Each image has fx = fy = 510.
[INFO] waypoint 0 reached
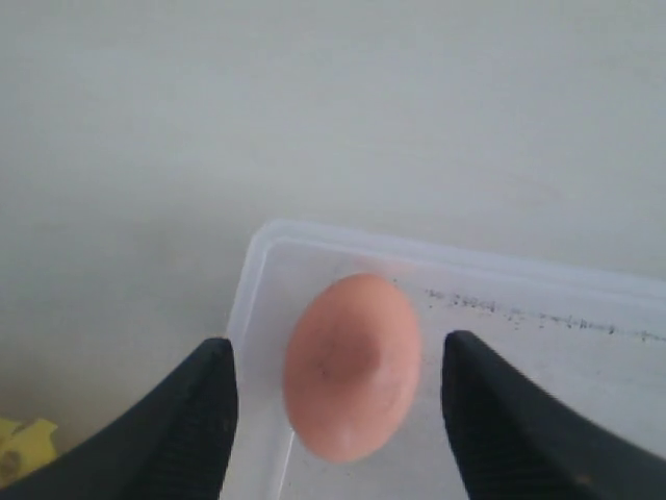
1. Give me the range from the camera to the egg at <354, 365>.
Close to 5.8 in.
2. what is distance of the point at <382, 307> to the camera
It's roughly 6.0 in from the lens.
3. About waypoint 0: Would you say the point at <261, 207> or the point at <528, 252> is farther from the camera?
I think the point at <261, 207>.
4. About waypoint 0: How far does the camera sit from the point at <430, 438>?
Around 7.1 in.
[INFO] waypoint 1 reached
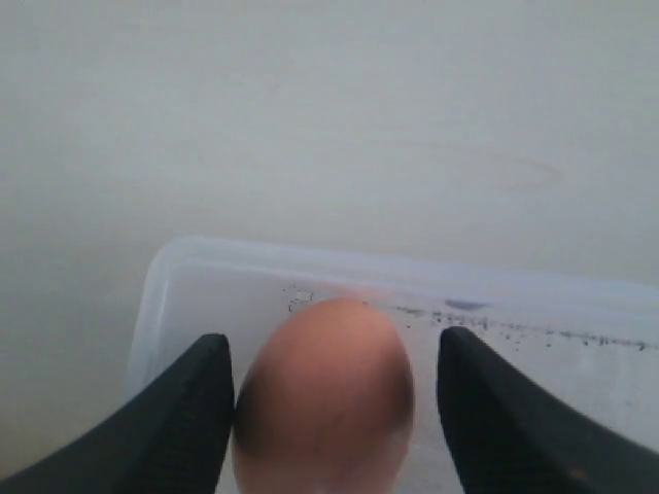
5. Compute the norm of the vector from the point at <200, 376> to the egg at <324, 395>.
approx 1.0 in
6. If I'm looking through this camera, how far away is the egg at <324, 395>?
Approximately 4.0 in.
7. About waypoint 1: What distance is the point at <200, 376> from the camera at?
3.7 in or so.
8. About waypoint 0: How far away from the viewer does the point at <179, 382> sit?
The point at <179, 382> sits about 3.7 in away.
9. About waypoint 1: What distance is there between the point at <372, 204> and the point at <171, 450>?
4.1 in
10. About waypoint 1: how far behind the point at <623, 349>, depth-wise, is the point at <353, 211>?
1.3 in, approximately.
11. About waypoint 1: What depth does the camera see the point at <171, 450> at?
Close to 3.0 in.
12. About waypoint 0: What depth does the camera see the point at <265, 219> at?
Depth: 8.6 in.
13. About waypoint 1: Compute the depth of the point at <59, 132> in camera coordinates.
Estimated at 8.5 in.
